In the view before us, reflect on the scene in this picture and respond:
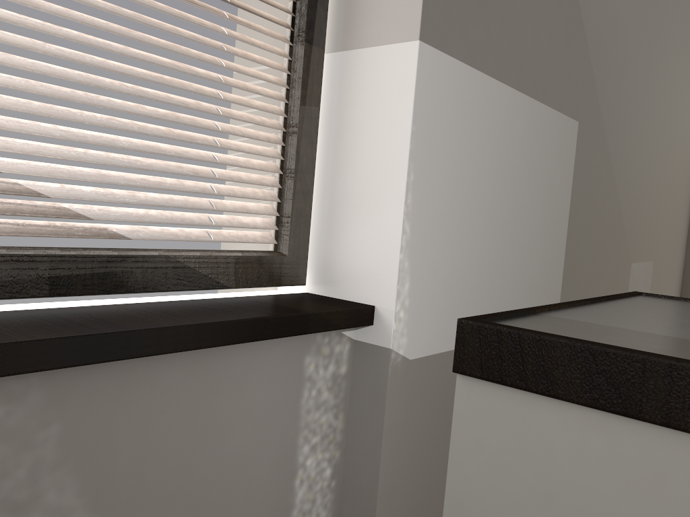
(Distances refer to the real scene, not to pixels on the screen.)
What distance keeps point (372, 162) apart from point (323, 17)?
39cm

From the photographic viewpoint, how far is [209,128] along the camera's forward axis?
1.31 m

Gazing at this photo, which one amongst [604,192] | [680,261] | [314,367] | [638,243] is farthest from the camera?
[680,261]

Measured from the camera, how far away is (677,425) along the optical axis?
46 centimetres

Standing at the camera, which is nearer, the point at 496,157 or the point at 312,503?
the point at 312,503

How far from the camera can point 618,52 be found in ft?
8.17

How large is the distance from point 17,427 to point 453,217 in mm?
1099

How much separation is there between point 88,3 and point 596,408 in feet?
3.49

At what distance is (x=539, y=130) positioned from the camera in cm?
195

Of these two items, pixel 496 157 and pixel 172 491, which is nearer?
pixel 172 491

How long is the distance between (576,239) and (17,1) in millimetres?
2009

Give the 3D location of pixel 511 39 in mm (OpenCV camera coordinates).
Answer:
(482, -633, 1725)

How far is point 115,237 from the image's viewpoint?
1.16 m

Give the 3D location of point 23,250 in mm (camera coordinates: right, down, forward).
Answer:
(-548, -14, 1020)

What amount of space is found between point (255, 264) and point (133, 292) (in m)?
0.32

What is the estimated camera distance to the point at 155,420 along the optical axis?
107 centimetres

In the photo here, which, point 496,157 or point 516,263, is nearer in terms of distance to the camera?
point 496,157

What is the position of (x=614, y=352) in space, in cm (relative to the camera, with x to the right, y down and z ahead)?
(22, 8, 49)

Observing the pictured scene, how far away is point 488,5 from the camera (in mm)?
1598

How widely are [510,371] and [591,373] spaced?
7 centimetres

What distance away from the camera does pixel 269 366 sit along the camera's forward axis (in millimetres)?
1270

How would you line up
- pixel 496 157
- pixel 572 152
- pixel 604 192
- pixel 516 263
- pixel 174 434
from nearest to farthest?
pixel 174 434
pixel 496 157
pixel 516 263
pixel 572 152
pixel 604 192

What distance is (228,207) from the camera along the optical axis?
4.53 ft
